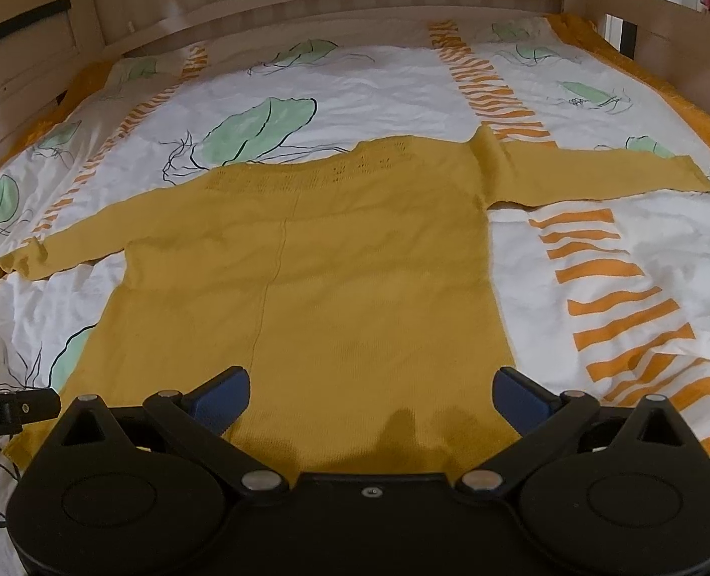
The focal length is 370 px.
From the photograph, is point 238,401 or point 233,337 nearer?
point 238,401

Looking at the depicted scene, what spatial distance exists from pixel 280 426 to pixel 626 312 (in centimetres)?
26.4

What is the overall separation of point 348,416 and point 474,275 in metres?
0.143

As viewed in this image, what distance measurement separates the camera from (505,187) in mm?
344

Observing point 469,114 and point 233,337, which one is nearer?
point 233,337

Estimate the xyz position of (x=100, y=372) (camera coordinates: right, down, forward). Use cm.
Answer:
(-22.7, 7.5, 27.1)

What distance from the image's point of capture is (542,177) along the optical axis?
36.4 centimetres

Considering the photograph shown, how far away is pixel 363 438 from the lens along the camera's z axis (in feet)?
0.680

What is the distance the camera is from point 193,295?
0.320 meters

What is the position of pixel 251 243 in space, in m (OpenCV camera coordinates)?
(-0.101, -0.043, 0.356)

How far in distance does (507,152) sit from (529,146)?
39 mm

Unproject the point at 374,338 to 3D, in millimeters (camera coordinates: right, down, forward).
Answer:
(13, 34, 255)

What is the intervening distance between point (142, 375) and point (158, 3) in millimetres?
1411

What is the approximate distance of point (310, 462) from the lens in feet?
0.658

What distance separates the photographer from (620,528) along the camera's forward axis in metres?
0.036

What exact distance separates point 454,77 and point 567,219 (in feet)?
1.503

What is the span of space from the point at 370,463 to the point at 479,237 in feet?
0.686

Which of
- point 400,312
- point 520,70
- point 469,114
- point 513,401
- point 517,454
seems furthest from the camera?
point 520,70

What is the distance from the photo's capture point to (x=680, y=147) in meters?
0.379

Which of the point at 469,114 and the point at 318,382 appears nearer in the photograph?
the point at 318,382

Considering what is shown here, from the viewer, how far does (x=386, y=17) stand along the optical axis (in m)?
0.970

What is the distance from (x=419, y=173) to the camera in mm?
393

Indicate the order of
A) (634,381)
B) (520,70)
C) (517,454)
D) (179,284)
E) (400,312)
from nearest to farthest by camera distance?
(517,454) < (634,381) < (400,312) < (179,284) < (520,70)
